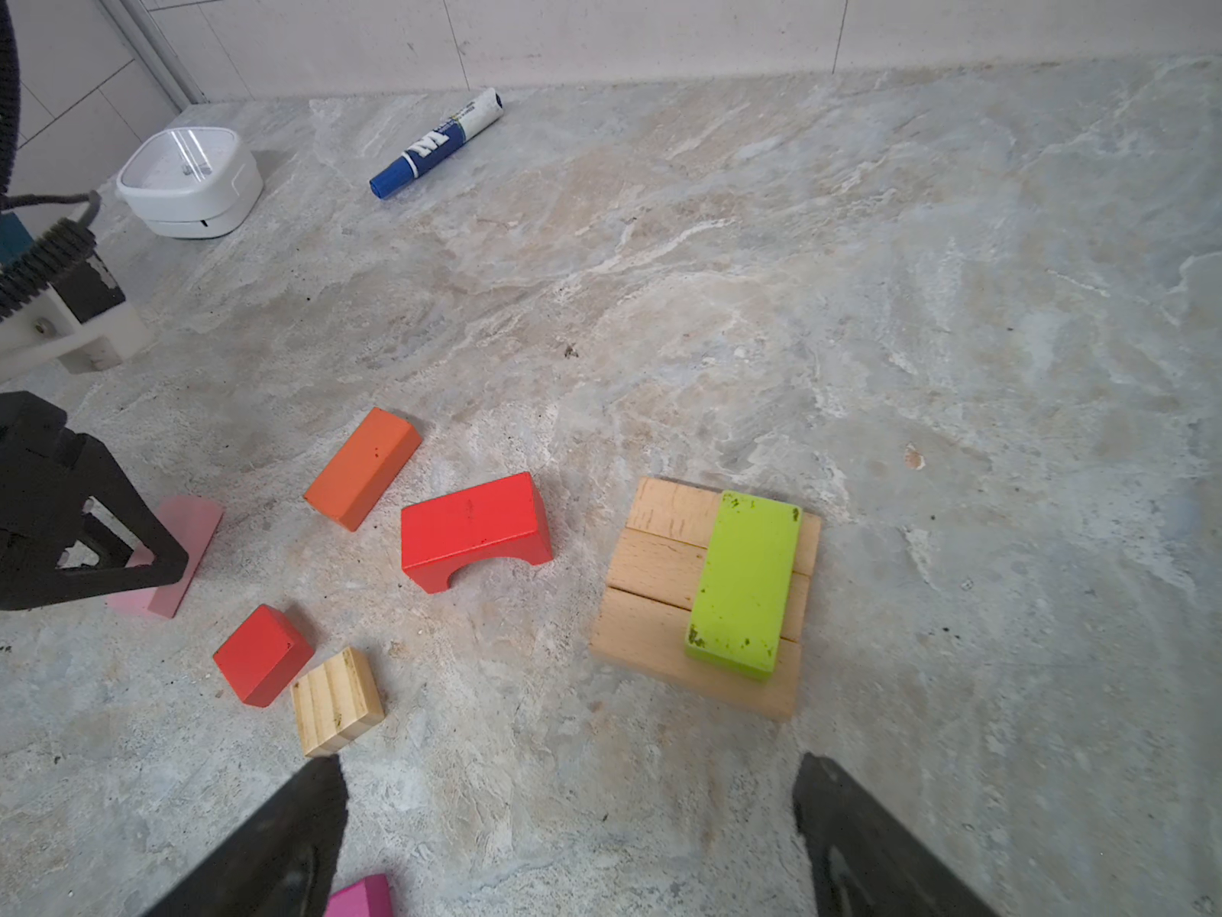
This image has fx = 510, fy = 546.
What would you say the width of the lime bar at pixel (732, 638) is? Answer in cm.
Approx. 3.0 cm
